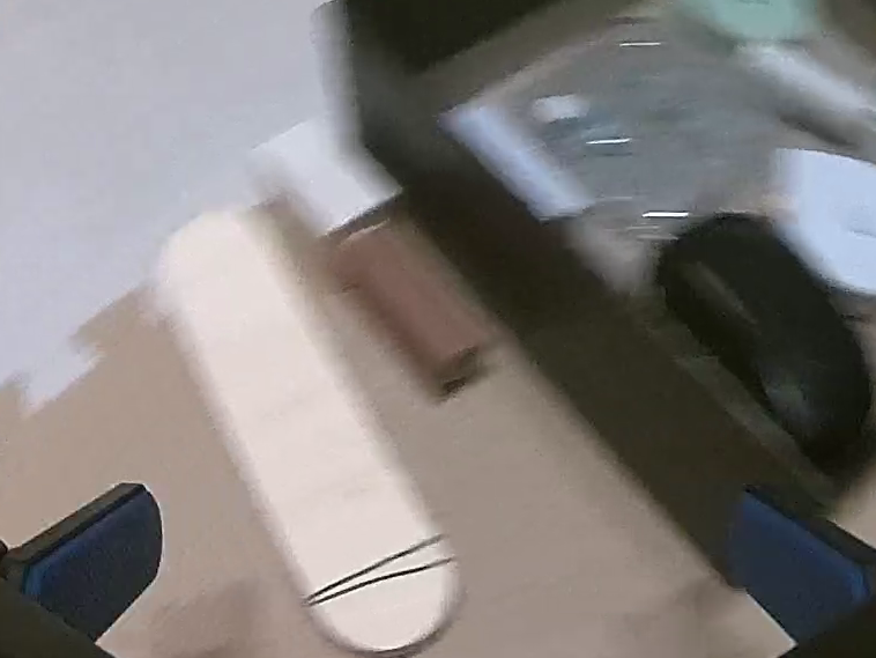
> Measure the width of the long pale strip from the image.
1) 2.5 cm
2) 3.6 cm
2
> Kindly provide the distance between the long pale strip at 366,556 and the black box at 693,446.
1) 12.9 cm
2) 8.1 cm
2
